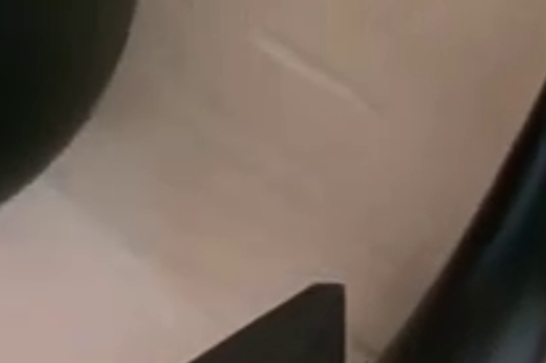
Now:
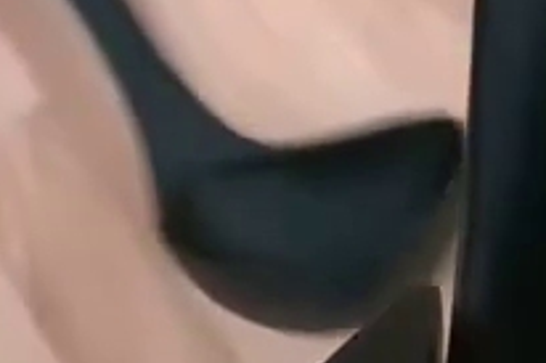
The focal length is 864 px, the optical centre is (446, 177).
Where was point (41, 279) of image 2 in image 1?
out of view
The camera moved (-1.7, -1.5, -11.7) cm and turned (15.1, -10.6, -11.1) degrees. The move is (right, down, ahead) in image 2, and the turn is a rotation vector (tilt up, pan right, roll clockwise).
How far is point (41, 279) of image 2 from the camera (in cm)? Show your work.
In image 1: out of view, so can't triangulate
Estimated depth ≈ 28.4 cm
